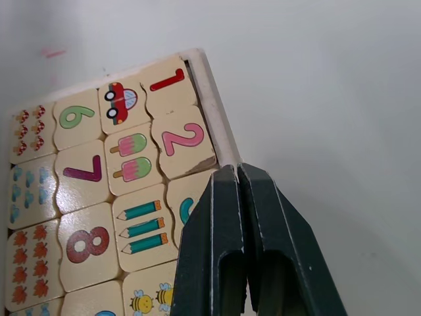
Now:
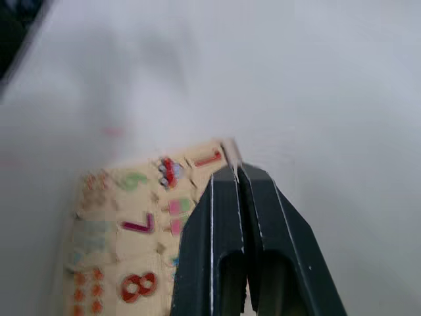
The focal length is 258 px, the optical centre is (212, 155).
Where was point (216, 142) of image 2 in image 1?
[179, 58]
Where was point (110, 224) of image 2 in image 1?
[51, 172]
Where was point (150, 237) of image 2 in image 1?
[99, 186]
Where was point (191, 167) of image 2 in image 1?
[146, 93]
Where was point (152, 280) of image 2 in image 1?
[102, 236]
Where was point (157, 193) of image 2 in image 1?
[105, 130]
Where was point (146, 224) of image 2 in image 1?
[92, 170]
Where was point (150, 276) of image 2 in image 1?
[100, 231]
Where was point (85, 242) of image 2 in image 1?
[22, 195]
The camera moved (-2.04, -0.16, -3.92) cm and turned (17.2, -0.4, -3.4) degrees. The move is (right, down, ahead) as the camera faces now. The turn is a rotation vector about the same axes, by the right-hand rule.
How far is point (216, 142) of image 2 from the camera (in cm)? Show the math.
In image 1: (179, 58)
Lens distortion: small
Corrected for the turn = (179, 58) rotated by (-17.2, 0.4, 3.4) degrees = (186, 138)
Shift in x = 186 - 216 = -30 px
Pixels from centre = 186 - 212 = -26 px
Depth = (focal length * move right - pixels from centre * move ahead) / shift = (258 * (-2.04) - (-26) * (-3.92)) / (-30) = (-526.32 - 101.92) / (-30) = -628.24 / (-30) = 20.9 cm
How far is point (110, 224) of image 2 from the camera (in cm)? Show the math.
In image 1: (51, 172)
Lens distortion: small
Corrected for the turn = (51, 172) rotated by (-17.2, 0.4, 3.4) degrees = (40, 243)
Shift in x = 40 - 110 = -70 px
Pixels from centre = 40 - 212 = -172 px
Depth = (focal length * move right - pixels from centre * move ahead) / shift = (258 * (-2.04) - (-172) * (-3.92)) / (-70) = (-526.32 - 674.24) / (-70) = -1200.56 / (-70) = 17.2 cm
